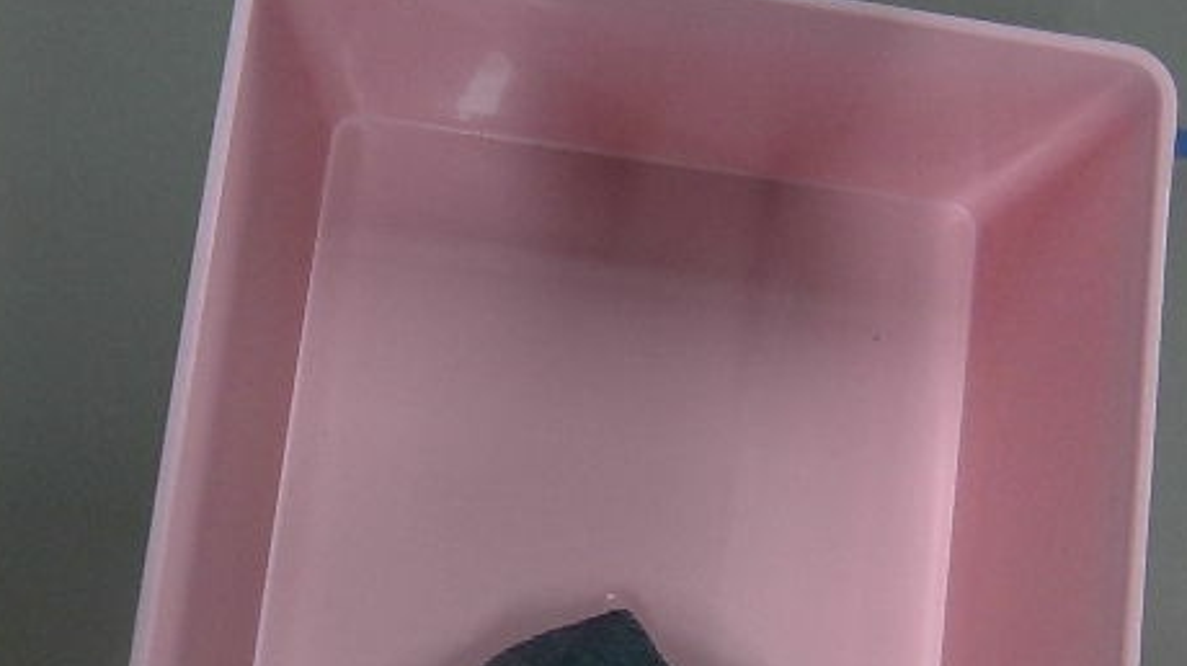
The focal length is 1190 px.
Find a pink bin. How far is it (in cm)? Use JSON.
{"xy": [700, 303], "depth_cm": 40.3}
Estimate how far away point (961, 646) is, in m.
0.39
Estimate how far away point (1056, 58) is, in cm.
32.1
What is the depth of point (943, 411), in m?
0.41
